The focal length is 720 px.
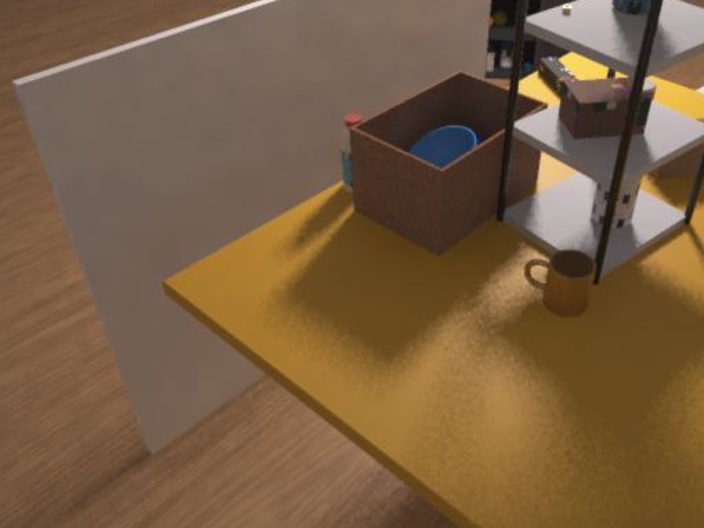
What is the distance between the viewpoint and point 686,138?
43.31 inches

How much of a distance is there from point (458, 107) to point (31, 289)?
1.52 meters

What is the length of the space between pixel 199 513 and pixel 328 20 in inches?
44.66

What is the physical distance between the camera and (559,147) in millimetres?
1094

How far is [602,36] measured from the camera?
3.227 ft

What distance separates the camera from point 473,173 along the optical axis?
3.829 ft

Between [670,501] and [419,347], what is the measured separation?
389 mm

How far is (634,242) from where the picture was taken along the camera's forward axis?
1.18 meters

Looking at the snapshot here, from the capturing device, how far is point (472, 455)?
903 millimetres

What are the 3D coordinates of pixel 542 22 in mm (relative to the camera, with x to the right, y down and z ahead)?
(279, -354, 1026)

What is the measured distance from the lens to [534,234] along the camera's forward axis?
3.985 feet

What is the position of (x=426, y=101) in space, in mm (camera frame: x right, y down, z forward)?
(139, -301, 1321)

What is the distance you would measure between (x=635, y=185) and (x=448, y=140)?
0.35 meters

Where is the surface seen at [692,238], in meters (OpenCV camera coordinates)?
(0.597, -0.045, 1.211)

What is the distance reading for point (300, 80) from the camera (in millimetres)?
1599

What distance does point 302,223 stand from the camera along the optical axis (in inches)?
50.90

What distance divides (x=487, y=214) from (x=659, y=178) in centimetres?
37.7
